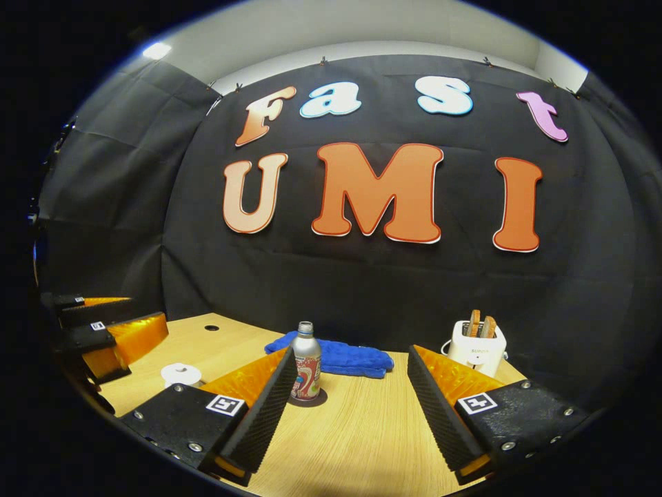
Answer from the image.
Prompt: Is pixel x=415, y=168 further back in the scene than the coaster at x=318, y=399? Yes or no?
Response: yes

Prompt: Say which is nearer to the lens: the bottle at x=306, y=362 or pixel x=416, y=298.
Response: the bottle at x=306, y=362

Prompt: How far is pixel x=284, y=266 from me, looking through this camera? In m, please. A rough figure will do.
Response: 0.67 meters

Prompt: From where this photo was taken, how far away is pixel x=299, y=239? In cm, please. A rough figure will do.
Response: 64 centimeters

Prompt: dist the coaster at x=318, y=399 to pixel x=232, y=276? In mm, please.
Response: 565 millimeters

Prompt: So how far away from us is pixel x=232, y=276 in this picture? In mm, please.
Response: 741 millimeters

